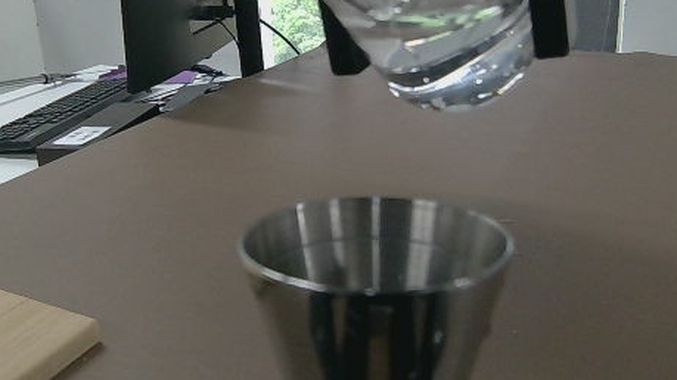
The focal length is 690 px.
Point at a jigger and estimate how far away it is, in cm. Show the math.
Location: (370, 251)
Edge pixels: (269, 330), (487, 330)
Apparent size = 487 - 269 = 218 px
Actual size ≈ 4.5 cm
Depth = focal length * actual size / apparent size = 690 * 4.5 / 218 = 14.2 cm
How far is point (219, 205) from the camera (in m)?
0.655
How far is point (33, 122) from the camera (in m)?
1.221
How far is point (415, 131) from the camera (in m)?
0.838
